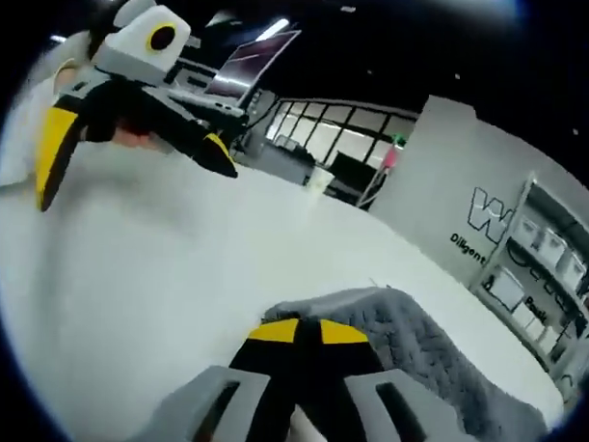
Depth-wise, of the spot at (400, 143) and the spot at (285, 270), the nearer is the spot at (285, 270).
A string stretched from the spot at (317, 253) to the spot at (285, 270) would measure 8.1 centimeters.
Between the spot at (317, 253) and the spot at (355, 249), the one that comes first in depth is the spot at (317, 253).
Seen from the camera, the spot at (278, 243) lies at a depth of 24.1 centimeters.
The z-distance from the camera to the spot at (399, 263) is 40.4 centimeters.
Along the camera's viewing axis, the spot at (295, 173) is 222.9 centimeters out.
